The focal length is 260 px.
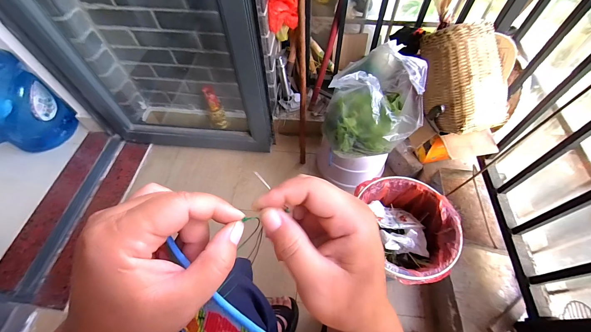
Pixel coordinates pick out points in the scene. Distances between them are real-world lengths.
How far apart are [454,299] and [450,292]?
0.075 ft

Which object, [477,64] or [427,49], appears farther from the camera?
[427,49]

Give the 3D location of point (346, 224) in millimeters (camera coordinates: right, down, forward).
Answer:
(31, 36, 159)

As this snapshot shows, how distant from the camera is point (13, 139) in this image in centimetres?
113.5

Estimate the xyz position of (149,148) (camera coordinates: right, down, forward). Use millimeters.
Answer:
(-708, -86, 1251)

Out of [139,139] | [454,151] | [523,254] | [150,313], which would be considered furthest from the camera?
[139,139]

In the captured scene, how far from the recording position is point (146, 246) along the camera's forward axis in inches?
5.35

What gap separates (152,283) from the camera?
0.438ft

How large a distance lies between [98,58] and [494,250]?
1.531m

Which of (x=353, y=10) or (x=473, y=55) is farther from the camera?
(x=353, y=10)

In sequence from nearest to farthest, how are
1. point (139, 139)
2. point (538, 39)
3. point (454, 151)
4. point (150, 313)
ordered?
point (150, 313)
point (454, 151)
point (538, 39)
point (139, 139)

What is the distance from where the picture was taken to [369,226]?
0.161 meters

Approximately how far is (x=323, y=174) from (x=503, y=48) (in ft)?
2.413

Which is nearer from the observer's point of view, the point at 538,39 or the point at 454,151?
the point at 454,151

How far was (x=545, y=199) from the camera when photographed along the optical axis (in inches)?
32.52

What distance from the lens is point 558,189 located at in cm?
78.0

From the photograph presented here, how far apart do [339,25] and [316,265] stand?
1007mm

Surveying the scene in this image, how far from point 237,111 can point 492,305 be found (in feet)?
3.939

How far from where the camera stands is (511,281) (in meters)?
0.773

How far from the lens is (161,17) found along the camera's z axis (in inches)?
34.91

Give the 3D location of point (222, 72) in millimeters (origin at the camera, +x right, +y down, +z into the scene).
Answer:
(-310, -398, 1091)

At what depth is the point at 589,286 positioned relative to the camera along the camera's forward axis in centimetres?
64.7

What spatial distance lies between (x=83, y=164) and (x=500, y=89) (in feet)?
5.620
